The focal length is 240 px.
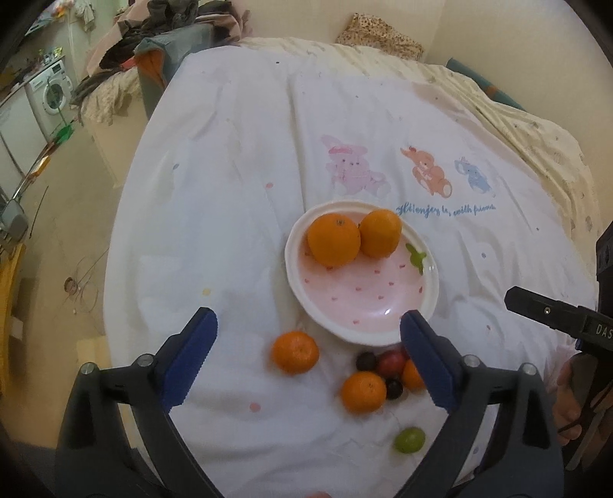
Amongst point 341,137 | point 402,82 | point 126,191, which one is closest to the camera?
point 126,191

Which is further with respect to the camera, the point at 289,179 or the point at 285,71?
the point at 285,71

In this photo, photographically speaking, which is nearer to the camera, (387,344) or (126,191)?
(387,344)

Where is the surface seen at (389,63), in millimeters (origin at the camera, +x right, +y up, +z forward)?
(383, 857, 812)

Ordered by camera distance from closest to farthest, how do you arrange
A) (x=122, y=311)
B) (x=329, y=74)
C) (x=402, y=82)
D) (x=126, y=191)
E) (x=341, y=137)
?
(x=122, y=311) → (x=126, y=191) → (x=341, y=137) → (x=329, y=74) → (x=402, y=82)

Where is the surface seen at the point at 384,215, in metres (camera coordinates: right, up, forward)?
(0.093, 0.037, 0.275)

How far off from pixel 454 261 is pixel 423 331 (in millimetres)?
285

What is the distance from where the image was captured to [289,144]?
1.250ft

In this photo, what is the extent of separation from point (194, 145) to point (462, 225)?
0.465m

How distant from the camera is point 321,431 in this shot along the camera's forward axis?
170 millimetres

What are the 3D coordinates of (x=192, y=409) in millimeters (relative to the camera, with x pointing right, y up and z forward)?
(-104, -147, 156)

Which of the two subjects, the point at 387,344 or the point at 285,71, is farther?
the point at 285,71

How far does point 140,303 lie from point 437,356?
0.821ft

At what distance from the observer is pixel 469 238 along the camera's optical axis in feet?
1.120

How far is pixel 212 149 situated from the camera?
1.075 feet

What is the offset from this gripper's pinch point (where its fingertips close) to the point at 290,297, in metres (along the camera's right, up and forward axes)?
(-0.018, -0.020, 0.115)

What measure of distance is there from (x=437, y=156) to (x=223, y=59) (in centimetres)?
58.4

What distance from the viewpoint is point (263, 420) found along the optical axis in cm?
16.9

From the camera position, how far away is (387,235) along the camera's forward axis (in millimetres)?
269

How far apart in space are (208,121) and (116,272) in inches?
11.37

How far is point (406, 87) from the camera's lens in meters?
0.668

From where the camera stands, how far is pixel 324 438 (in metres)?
0.164

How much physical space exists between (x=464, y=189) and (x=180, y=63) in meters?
0.644

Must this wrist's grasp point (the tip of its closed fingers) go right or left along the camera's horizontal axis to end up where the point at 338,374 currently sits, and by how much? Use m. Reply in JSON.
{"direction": "right", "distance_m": 0.031}

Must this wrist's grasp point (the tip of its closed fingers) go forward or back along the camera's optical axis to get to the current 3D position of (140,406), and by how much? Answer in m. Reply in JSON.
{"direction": "back", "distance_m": 0.088}

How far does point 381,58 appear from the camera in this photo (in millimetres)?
828

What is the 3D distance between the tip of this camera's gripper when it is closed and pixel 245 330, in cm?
11.3
